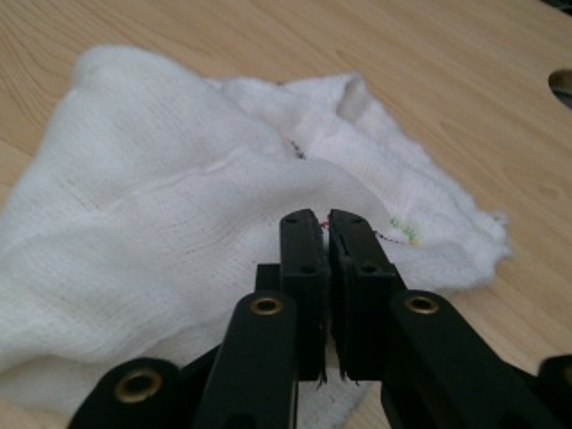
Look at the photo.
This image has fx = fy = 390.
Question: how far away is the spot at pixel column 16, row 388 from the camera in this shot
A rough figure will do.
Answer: around 91 millimeters

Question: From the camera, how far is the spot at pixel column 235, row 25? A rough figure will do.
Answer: around 234 millimeters

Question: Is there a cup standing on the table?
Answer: No, there's no cup in view.

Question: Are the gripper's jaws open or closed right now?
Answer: Closed, or very nearly so.

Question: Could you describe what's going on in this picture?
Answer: A crumpled white cloth with a few small coloured marks or stitches lies on a light wood-grain surface. A black gripper with brass-coloured rings at its joints reaches in from the bottom of the view, over the cloth. Part of a round hole shows in the surface at the right edge.

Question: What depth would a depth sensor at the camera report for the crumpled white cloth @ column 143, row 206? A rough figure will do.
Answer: around 97 millimeters

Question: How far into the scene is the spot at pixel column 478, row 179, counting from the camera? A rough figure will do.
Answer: around 188 millimeters

